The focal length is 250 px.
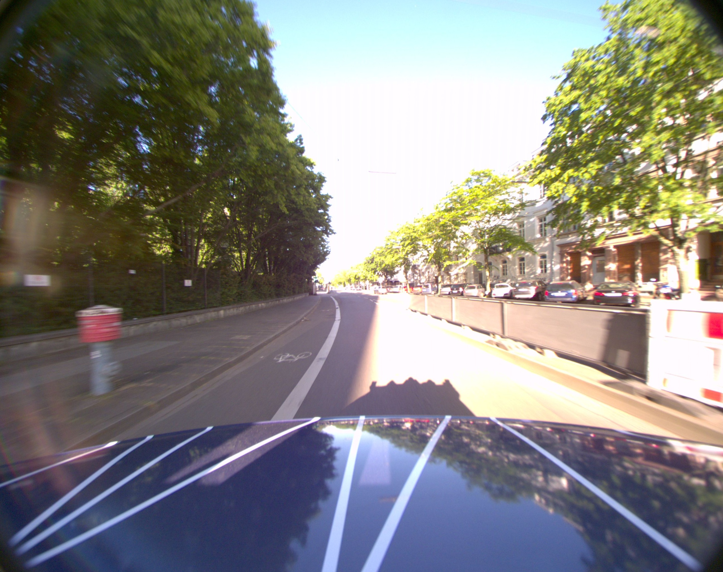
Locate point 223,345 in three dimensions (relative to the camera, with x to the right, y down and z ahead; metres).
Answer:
(-4.04, 1.63, 7.37)

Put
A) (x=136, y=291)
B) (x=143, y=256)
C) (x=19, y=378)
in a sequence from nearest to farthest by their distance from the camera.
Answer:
(x=19, y=378) → (x=136, y=291) → (x=143, y=256)

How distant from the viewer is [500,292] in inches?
908

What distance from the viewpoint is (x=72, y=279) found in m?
6.67

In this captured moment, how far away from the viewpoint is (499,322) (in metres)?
5.83

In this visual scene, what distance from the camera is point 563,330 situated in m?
4.21

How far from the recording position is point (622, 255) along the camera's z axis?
18711 mm

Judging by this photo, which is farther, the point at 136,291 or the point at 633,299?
the point at 633,299

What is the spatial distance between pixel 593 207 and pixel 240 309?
20848mm

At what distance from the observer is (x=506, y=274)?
3040cm

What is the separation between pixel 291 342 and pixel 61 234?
20.7ft

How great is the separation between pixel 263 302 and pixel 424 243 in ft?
78.8

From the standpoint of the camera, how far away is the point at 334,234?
19.5m

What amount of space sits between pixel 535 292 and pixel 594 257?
258 inches

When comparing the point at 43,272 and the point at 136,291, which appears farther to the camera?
the point at 136,291

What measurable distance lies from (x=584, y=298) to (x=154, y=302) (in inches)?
987

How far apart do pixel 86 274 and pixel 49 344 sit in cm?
212

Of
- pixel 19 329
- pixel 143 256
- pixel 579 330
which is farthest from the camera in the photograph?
pixel 143 256

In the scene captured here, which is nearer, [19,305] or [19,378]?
[19,378]

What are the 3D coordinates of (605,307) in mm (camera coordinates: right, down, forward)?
(13842, 1069, 14490)

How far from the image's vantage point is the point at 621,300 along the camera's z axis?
13319 millimetres

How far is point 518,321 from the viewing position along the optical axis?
5.23 metres

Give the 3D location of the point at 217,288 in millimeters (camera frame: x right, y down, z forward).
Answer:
(-8192, 0, 14323)
